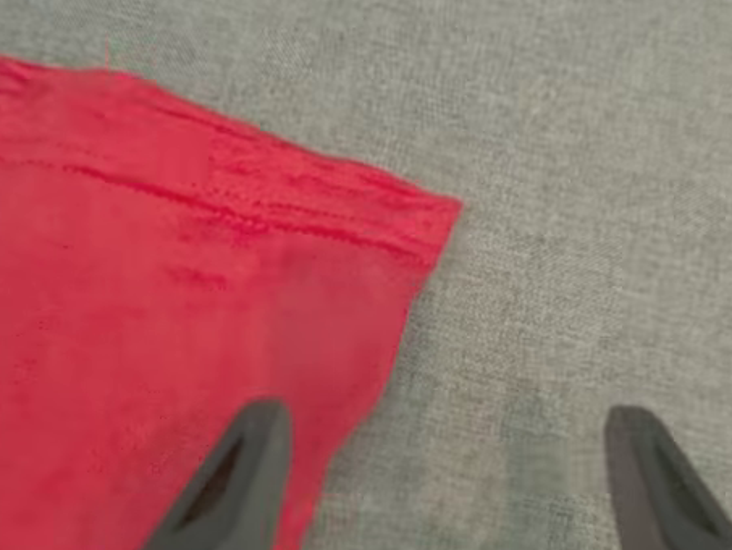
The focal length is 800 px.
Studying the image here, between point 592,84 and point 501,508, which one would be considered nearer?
point 501,508

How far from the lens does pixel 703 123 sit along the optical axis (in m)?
0.190

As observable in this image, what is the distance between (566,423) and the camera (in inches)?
6.90

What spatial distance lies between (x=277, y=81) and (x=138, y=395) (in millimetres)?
78

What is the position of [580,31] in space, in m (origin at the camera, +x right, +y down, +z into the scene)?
(0.052, -0.059, 0.195)

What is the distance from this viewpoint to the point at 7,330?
0.585 ft

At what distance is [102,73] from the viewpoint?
189mm

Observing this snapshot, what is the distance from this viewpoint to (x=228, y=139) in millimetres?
186

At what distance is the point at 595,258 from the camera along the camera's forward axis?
18.3 cm

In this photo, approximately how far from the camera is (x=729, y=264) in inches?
7.21

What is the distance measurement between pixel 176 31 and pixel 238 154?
0.033 metres

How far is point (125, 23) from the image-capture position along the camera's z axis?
0.193 m

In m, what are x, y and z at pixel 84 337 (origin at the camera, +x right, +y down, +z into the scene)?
(-0.062, 0.014, 0.178)

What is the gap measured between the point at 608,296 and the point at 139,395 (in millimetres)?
108

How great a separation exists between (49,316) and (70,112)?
0.152 ft

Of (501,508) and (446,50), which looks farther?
(446,50)

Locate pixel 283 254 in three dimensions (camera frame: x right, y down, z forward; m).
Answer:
(-0.018, -0.004, 0.182)

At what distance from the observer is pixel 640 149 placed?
0.189 meters

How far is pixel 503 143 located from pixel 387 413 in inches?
2.70
